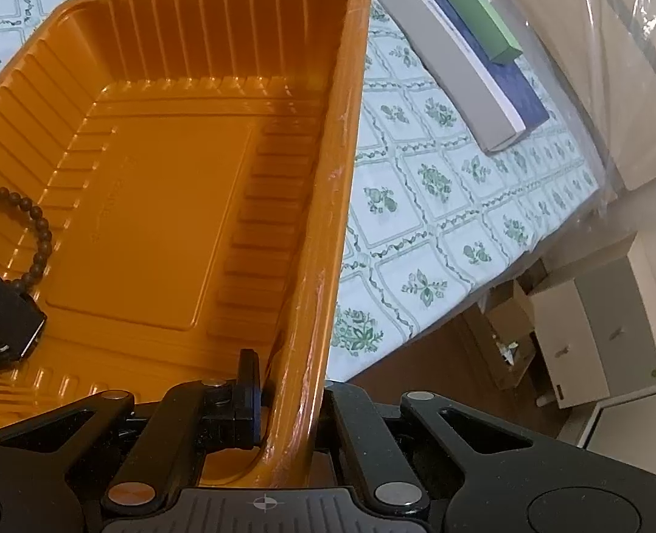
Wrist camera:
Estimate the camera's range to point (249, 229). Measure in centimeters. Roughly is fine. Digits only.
21
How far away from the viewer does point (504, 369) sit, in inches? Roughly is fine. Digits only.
48
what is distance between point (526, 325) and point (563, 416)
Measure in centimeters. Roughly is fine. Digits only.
54
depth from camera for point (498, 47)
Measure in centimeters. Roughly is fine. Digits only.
60
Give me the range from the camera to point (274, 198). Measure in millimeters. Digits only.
215
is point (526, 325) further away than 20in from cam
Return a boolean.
true
